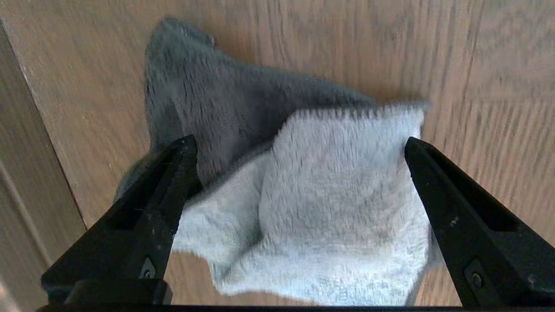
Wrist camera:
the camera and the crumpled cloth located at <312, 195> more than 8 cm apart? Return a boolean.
true

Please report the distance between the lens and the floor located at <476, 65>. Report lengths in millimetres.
125 mm

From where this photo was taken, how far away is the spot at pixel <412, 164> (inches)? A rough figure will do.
5 in

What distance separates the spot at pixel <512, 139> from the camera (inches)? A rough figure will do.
5 in

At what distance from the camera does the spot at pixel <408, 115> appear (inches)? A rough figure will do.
5 in

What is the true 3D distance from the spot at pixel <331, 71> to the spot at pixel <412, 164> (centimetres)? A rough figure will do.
6 cm

